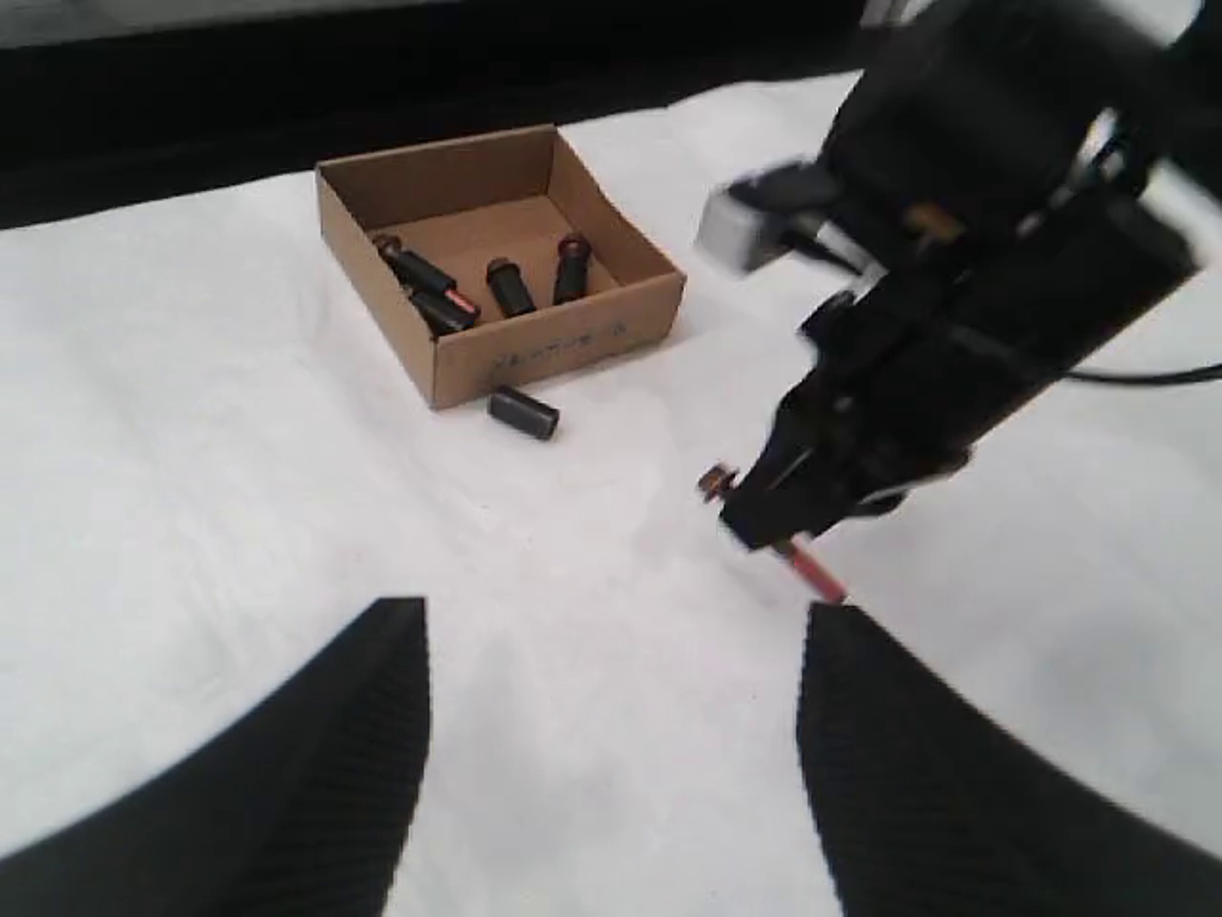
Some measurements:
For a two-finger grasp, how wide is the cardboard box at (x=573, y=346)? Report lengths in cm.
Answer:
Around 15.5 centimeters, I'd say.
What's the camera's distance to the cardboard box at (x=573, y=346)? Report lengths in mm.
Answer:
Somewhere near 499 millimeters.
